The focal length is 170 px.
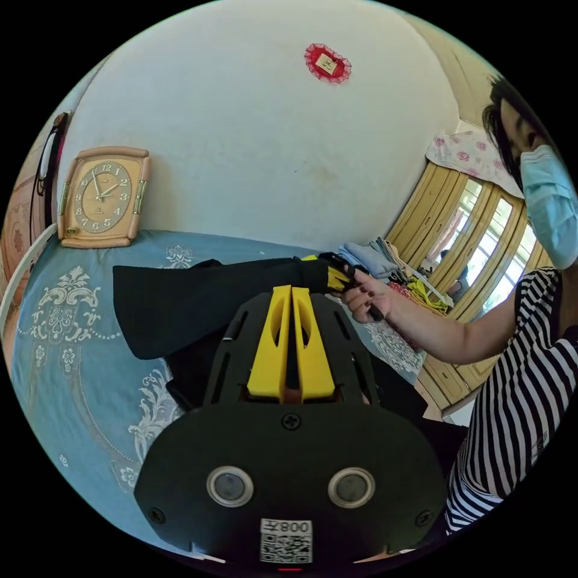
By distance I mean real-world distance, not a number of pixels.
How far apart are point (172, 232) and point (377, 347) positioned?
3.456 ft

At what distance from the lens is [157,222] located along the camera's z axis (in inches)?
23.08

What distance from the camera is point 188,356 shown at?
0.30 meters

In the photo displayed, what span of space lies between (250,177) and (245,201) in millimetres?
125

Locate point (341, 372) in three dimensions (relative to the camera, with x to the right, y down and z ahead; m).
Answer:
(0.022, 0.034, 0.067)

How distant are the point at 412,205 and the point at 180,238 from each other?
209.9 centimetres

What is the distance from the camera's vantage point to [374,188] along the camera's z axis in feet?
3.71

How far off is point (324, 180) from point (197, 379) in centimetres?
112.8

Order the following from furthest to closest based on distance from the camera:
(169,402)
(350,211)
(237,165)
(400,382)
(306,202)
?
1. (350,211)
2. (306,202)
3. (237,165)
4. (400,382)
5. (169,402)

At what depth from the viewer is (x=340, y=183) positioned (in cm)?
95.9

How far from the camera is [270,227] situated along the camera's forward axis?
3.097 ft

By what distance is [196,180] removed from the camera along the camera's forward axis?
0.57 meters

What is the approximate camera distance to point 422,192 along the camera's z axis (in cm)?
128.2

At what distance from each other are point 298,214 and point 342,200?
37.8 cm

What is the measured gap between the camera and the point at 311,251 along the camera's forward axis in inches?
47.29

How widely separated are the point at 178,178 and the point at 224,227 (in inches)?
13.46

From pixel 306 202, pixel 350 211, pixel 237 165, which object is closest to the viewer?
pixel 237 165

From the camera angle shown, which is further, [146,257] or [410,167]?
[410,167]

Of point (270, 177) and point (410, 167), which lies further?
point (410, 167)

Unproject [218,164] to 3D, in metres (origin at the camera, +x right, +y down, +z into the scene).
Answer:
(-0.321, -0.571, 0.570)

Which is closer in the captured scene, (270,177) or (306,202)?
(270,177)

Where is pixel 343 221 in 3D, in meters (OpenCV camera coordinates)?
(0.414, -0.570, 1.228)

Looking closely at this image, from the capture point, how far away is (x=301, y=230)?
1.08 meters
